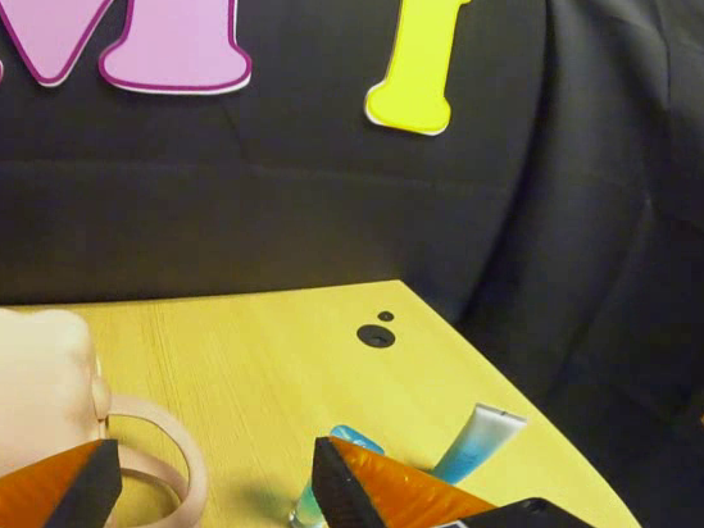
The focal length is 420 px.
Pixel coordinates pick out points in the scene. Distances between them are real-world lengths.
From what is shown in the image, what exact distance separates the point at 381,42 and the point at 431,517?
0.498m

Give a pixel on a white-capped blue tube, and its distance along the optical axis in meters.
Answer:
(478, 441), 0.317 meters

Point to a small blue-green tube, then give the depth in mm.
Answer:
(305, 513), 277 mm

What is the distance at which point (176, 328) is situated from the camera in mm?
483

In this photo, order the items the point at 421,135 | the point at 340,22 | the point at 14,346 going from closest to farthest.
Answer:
the point at 14,346
the point at 340,22
the point at 421,135

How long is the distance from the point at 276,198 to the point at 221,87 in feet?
0.553

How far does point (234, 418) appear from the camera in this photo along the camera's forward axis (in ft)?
1.283

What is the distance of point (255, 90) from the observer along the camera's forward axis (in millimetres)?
384

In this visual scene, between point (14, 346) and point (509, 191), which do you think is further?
point (509, 191)

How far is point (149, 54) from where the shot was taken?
11.78 inches

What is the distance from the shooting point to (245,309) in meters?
0.557

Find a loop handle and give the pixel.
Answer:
(189, 487)

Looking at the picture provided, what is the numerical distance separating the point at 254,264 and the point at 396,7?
1.397 ft

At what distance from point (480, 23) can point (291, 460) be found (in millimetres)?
671

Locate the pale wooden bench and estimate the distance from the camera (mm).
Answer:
(232, 355), 473 mm

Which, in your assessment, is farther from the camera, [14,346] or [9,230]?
[9,230]

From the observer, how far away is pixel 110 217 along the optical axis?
383 millimetres

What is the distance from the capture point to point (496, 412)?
30.9cm

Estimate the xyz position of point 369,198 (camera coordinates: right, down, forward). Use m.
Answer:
(0.028, -0.102, 0.561)

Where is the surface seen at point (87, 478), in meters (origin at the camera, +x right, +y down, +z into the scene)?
(-0.076, 0.079, 0.092)

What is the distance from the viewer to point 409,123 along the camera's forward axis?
518 mm
